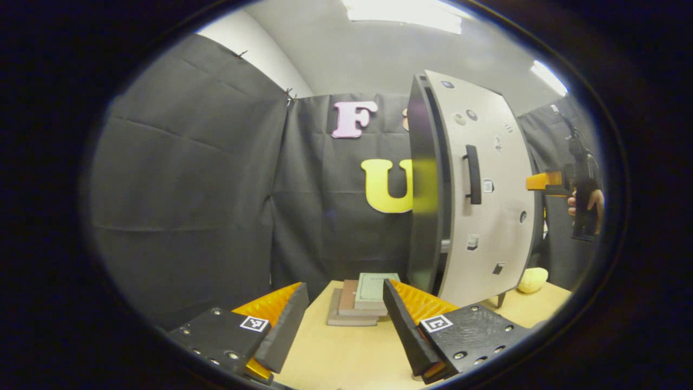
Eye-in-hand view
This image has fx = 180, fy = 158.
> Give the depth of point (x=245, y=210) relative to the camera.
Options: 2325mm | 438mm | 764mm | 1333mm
764mm
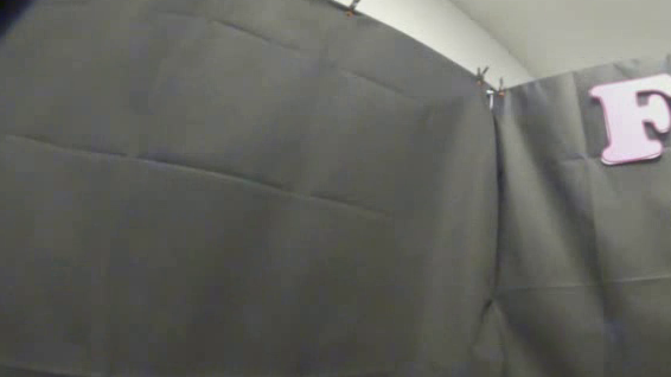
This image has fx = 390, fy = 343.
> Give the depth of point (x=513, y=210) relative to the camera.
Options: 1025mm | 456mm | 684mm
1025mm
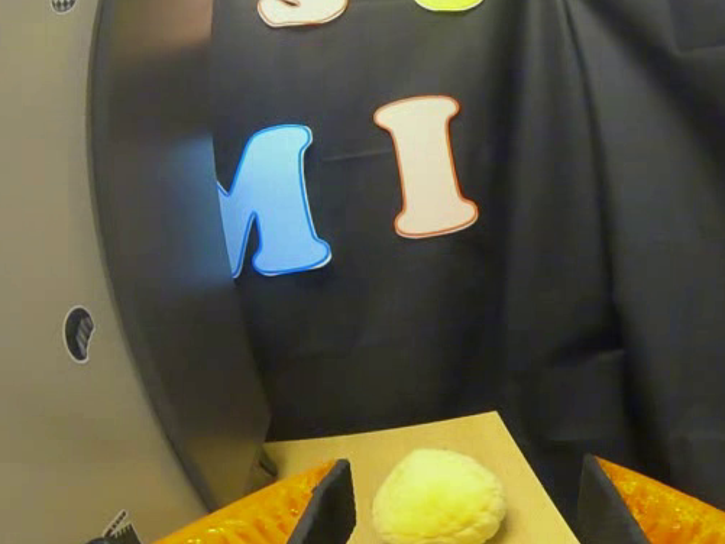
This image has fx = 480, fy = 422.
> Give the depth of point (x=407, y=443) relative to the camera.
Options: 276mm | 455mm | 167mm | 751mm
751mm
